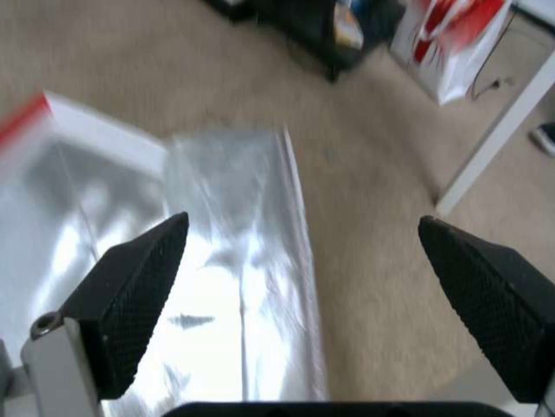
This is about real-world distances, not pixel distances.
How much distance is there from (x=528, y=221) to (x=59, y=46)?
1289mm

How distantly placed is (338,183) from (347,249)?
0.15 metres

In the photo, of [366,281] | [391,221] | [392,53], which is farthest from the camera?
[392,53]

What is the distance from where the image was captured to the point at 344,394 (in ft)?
1.39

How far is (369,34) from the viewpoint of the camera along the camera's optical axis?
0.97 meters

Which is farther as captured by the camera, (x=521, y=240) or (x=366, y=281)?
(x=521, y=240)

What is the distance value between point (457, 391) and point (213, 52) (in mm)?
838

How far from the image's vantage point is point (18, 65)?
0.61m

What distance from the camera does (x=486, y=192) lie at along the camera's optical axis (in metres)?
0.80

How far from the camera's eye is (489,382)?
0.49m

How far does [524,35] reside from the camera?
1732 mm

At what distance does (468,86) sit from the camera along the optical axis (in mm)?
1095

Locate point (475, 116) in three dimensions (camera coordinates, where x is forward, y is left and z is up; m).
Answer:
(1.020, -0.725, 0.263)

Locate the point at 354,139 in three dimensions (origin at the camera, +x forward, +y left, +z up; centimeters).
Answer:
(77.3, -21.0, 14.9)

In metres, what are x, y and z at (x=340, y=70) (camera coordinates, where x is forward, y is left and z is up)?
(0.905, -0.201, 0.344)

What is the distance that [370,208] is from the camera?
0.66m

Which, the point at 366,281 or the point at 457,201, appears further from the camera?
the point at 457,201

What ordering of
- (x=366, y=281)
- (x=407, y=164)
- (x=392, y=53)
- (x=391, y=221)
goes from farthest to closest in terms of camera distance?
1. (x=392, y=53)
2. (x=407, y=164)
3. (x=391, y=221)
4. (x=366, y=281)

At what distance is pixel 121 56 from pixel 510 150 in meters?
1.24

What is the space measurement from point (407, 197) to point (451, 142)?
1.070 feet

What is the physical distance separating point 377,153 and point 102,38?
0.78 metres

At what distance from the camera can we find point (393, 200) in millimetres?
687

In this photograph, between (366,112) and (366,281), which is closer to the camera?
(366,281)
